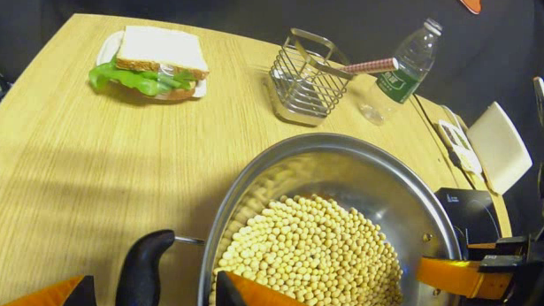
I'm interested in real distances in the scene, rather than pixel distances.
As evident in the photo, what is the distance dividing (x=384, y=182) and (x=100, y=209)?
0.268 metres

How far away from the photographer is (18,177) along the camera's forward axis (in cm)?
16.8

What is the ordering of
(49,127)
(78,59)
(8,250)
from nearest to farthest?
(8,250) → (49,127) → (78,59)

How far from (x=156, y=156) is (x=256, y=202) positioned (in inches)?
4.35

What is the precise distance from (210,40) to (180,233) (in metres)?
0.387

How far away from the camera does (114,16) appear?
40.8 centimetres

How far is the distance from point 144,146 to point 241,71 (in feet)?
0.741

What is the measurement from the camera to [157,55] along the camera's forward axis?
283 millimetres

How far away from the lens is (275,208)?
25.0cm

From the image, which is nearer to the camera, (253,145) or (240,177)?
(240,177)

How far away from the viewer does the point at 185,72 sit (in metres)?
0.292

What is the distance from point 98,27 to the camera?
0.365m

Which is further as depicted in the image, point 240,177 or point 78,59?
point 78,59

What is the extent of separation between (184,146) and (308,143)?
12.8cm

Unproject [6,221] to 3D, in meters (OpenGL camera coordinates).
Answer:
(-0.198, -0.066, -0.141)

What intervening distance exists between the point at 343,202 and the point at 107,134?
0.836 feet

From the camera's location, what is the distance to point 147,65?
27.2cm

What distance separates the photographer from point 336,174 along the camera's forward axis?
27.0 centimetres

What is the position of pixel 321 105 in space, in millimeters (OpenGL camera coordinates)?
(70, 69, -374)

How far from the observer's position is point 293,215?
0.257 m

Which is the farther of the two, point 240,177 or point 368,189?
point 368,189

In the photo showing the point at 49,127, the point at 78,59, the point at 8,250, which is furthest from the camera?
the point at 78,59

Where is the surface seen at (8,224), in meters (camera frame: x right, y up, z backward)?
(-0.196, -0.068, -0.141)
